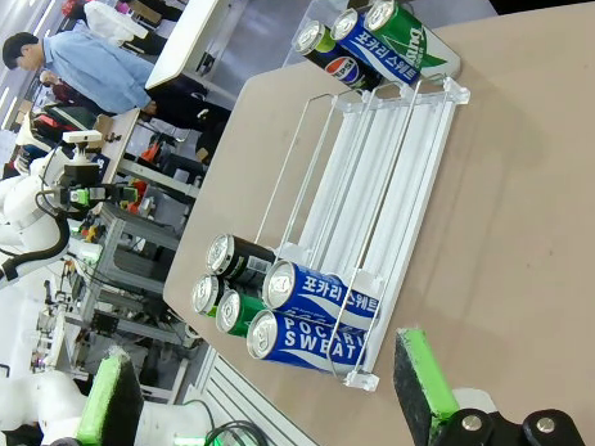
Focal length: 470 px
Depth of the point at <244, 94> from the viewer (mm)?
Around 1109 millimeters.
What distance is the point at <31, 229> from the camera at (mm)?
Around 816 millimeters.
In this picture, how far from the camera is the point at <285, 435> (mm)?
Around 808 millimeters.
how far the point at <147, 157> from the point at <31, 229>
[mm]
Around 3022 millimeters.
The point at <248, 167> vs the point at <147, 157>, which is nearer the lens?
The point at <248, 167>.
Depth of the point at <224, 324> from the viewer (mm)?
Around 539 millimeters.
Measure the straight-line distance from the point at <248, 167> to the point at <285, 435>. [mm]
Around 531 millimeters.
Distance from the point at <224, 324> to the point at <244, 94> (mm)?
Around 716 millimeters.
